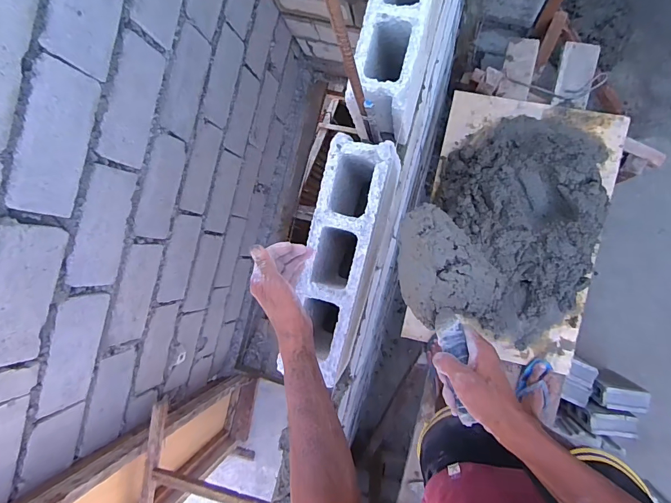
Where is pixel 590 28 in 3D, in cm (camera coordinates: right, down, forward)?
(132.5, -115.5, 196.8)

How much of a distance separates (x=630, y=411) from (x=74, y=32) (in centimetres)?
249.9

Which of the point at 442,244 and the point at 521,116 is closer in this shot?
the point at 442,244

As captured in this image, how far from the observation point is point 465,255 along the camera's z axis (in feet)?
1.545

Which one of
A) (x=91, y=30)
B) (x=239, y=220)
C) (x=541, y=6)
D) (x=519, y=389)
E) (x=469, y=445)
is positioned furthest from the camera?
(x=239, y=220)

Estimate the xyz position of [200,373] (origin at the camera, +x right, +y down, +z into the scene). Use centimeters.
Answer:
(-77.1, 70.4, 223.7)

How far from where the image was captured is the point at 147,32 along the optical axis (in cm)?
124.6

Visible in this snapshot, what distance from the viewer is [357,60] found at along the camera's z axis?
1.907 ft

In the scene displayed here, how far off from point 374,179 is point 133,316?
4.458ft

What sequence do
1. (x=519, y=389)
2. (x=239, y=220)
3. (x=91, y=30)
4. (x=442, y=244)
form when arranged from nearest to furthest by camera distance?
1. (x=442, y=244)
2. (x=91, y=30)
3. (x=519, y=389)
4. (x=239, y=220)

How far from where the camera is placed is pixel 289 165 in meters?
2.564

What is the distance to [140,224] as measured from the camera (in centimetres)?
144.6

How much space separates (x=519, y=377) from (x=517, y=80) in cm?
95.0

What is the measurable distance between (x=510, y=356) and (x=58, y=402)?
1.507 meters

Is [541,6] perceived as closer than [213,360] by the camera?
Yes

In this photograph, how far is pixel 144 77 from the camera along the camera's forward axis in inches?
50.42

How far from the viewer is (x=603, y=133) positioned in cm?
115.4

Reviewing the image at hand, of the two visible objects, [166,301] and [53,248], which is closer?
[53,248]

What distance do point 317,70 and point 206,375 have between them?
1.983 meters

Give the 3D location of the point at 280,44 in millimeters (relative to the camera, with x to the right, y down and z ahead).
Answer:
(-294, -1108, 2076)

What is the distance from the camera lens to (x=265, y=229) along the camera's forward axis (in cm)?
249.5

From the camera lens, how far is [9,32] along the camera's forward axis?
2.900 feet

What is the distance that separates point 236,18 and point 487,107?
1.154m
